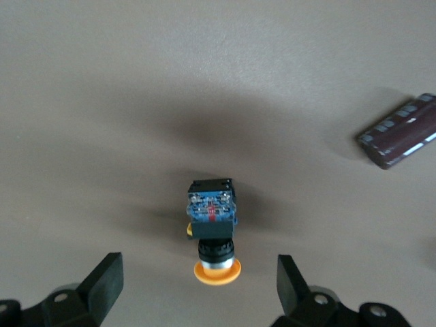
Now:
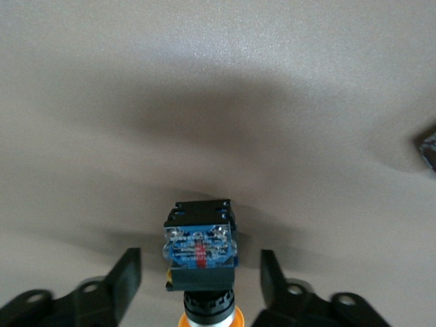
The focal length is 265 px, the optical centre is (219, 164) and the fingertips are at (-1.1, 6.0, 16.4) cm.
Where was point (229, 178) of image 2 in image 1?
[230, 163]
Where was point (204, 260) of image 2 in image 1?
[214, 216]
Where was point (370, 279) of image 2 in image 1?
[333, 239]
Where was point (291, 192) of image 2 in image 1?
[273, 173]
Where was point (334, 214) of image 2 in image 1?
[304, 189]
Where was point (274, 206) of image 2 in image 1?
[262, 183]
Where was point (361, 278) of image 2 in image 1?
[326, 238]
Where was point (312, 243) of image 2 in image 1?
[289, 210]
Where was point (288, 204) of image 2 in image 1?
[272, 182]
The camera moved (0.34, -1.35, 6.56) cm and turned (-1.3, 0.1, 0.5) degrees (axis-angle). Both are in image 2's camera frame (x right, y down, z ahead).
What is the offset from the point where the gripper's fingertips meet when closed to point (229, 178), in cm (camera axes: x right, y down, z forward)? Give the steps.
Same point in image 1: (230, 163)
Lens distortion: small
Without the rotation = (230, 163) rotated by (1.3, -0.1, -0.5) degrees = (230, 157)
Disparity in y = 157 - 178 = -21 px
Pixels from centre = 157 - 164 = -7 px
Depth = (focal length · move down - pixels from centre · move ahead) / disparity = (265 · (-1.35) - (-7) · 6.56) / (-21) = (-357.75 - (-45.92)) / (-21) = -311.83 / (-21) = 14.8 cm
Right of the camera = (x - centre x) · depth / focal length = (229 - 219) · 14.8 / 265 = 0.6 cm
Down from the camera = (y - centre y) · depth / focal length = (178 - 164) · 14.8 / 265 = 0.8 cm
From the fingertips = (right, down, depth) - fingertips = (0.6, 0.8, 14.8) - (-1.1, 6.0, 16.4) = (1.7, -5.2, -1.6) cm
Between the fingers? no
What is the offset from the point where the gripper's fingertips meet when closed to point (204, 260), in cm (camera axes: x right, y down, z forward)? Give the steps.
Same point in image 1: (214, 216)
Lens distortion: small
Without the rotation = (214, 216) rotated by (1.3, -0.1, -0.5) degrees = (214, 210)
Disparity in y = 210 - 260 = -50 px
Pixels from centre = 210 - 164 = 46 px
Depth = (focal length · move down - pixels from centre · move ahead) / disparity = (265 · (-1.35) - 46 · 6.56) / (-50) = (-357.75 - 301.76) / (-50) = -659.51 / (-50) = 13.2 cm
Right of the camera = (x - centre x) · depth / focal length = (204 - 219) · 13.2 / 265 = -0.7 cm
Down from the camera = (y - centre y) · depth / focal length = (260 - 164) · 13.2 / 265 = 4.8 cm
From the fingertips = (right, down, depth) - fingertips = (-0.7, 4.8, 13.2) - (-1.1, 6.0, 16.4) = (0.4, -1.2, -3.2) cm
Between the fingers? maybe
